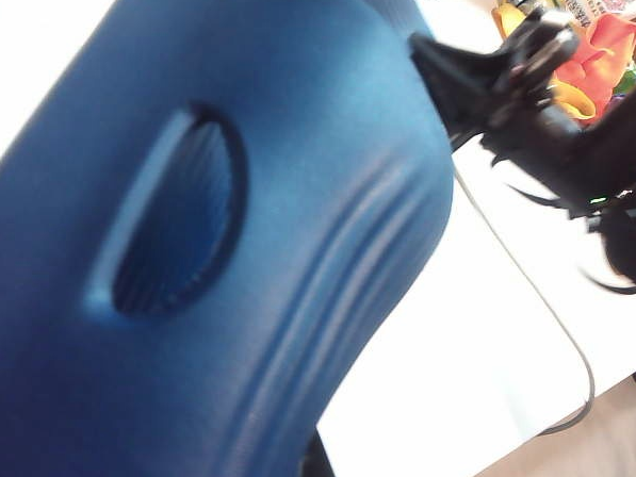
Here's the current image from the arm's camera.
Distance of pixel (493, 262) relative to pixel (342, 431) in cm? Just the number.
29.9

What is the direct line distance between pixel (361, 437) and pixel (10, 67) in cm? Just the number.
31.4

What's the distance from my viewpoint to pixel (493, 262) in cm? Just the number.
54.4

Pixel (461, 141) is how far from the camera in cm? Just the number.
42.3

